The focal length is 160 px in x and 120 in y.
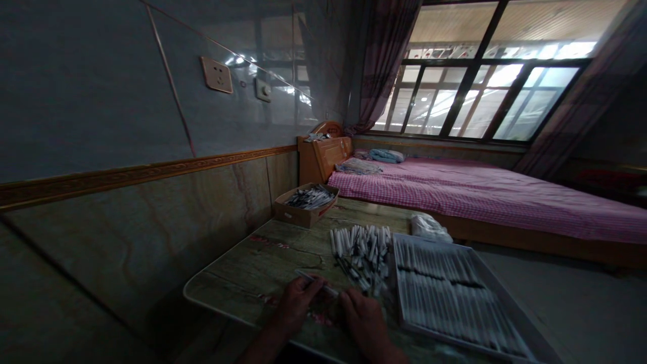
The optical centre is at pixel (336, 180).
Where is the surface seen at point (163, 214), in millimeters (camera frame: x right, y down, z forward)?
(-465, 123, 428)

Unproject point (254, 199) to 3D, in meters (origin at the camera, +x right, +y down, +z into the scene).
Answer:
(-0.389, 0.126, 0.761)

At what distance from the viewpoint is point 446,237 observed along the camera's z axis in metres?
0.54

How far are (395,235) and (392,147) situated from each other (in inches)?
96.07

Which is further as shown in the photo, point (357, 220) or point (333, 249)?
point (357, 220)

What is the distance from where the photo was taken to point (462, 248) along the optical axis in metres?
0.54

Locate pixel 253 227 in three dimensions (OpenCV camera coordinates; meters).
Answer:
(-0.403, 0.312, 0.782)

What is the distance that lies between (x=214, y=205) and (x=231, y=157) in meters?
0.24

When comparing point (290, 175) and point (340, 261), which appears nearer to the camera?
point (340, 261)

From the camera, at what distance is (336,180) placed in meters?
1.08

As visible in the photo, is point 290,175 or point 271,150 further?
point 290,175

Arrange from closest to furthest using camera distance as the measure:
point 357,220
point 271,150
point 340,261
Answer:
point 340,261 → point 357,220 → point 271,150

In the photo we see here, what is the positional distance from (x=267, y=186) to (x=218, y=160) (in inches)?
13.26

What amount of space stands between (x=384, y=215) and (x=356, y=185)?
35.5 centimetres

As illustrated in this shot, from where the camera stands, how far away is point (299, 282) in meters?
0.34

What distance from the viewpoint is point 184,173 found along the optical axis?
1.478 feet

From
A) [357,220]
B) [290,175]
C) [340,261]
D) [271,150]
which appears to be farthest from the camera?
[290,175]

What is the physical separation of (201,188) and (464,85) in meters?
2.90

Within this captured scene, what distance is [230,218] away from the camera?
2.099ft

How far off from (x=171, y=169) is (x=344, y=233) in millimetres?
574

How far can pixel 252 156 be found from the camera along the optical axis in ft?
2.22

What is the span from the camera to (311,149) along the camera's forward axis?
1.03 m

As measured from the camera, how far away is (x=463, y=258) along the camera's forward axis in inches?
19.54
